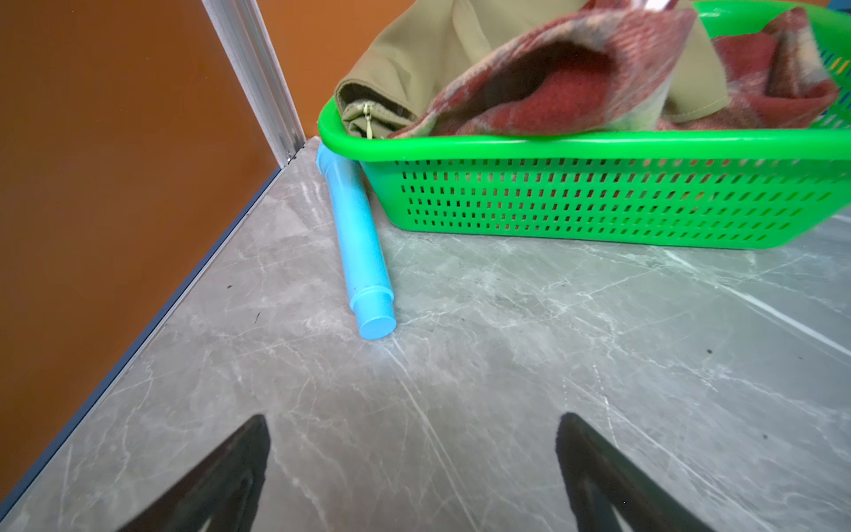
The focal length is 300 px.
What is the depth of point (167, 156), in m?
0.289
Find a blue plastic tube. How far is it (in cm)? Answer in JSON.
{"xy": [359, 230], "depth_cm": 23.1}
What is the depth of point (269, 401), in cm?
18.6
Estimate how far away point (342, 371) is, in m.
0.193
